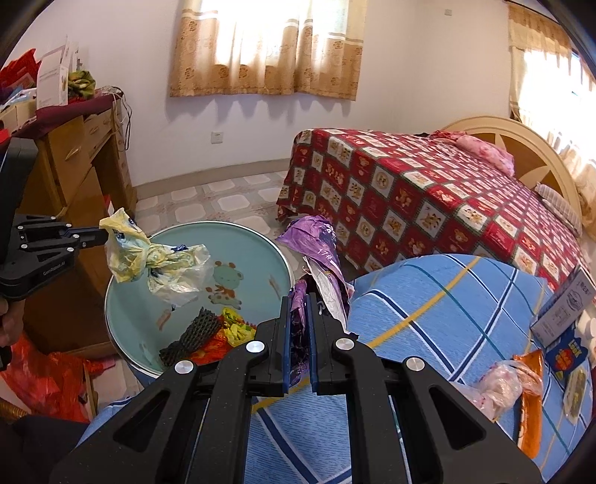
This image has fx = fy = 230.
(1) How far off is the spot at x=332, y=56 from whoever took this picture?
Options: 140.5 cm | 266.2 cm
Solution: 140.5 cm
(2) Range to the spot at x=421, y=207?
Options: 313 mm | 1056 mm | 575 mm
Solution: 575 mm
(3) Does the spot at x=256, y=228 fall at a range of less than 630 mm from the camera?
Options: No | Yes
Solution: No
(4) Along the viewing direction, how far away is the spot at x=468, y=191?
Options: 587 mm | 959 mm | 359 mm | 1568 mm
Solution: 587 mm
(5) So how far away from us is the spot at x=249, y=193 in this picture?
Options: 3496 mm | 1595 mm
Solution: 1595 mm
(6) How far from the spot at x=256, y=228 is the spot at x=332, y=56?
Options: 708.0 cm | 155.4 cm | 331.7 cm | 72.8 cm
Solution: 155.4 cm
